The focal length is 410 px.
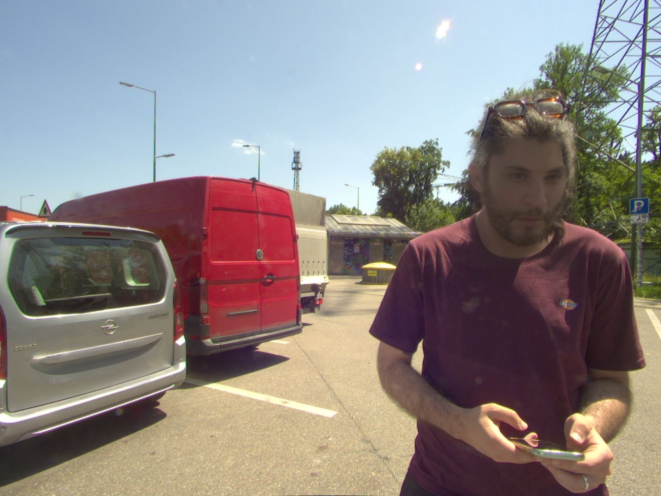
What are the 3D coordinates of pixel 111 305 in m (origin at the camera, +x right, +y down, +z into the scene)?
(-1.88, 0.45, 3.24)

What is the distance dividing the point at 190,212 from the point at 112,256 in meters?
1.10

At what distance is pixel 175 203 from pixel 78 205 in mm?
2906

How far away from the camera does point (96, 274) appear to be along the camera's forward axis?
3.19 meters

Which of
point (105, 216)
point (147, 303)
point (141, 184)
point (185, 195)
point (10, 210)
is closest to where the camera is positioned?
point (147, 303)

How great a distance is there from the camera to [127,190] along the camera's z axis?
5.92 metres

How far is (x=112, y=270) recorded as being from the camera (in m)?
4.10

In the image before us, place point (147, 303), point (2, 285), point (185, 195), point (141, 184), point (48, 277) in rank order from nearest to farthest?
point (2, 285)
point (48, 277)
point (147, 303)
point (185, 195)
point (141, 184)

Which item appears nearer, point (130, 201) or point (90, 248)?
point (90, 248)

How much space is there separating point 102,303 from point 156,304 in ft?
1.87

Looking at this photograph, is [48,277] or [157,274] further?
[157,274]

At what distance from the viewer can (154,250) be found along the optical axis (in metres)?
3.80

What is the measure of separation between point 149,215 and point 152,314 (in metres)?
2.38

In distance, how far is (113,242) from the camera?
135 inches

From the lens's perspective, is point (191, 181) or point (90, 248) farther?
point (191, 181)

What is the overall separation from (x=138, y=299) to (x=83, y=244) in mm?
633

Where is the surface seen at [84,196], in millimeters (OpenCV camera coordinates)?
(-4357, -834, 6744)

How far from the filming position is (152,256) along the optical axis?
382cm

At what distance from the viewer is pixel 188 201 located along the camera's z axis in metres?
5.05

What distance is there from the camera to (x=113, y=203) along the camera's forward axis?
6110mm

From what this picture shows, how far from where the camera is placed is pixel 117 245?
3.46m

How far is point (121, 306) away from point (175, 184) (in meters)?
2.34

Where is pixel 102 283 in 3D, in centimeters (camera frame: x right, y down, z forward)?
(-196, 28, 325)
